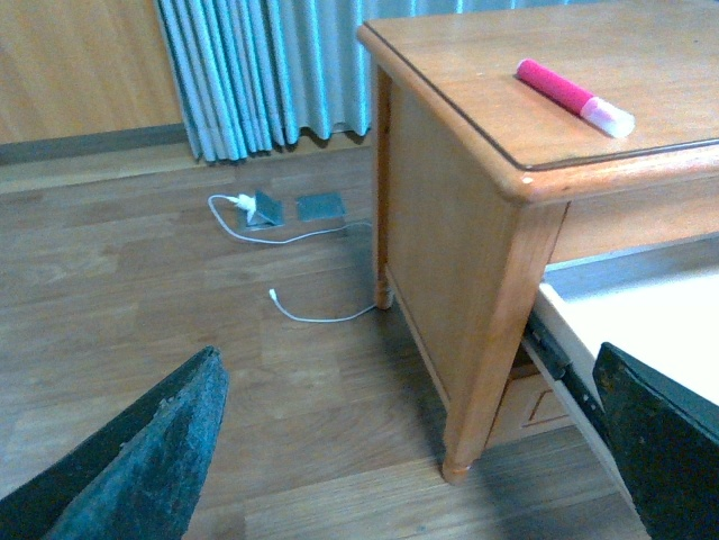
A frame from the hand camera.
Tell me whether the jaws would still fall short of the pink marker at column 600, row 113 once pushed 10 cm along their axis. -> yes
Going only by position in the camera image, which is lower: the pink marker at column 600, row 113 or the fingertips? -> the fingertips
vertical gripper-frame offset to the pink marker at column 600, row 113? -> up 1.3 cm
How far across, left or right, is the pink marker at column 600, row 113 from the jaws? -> right 16.0 cm
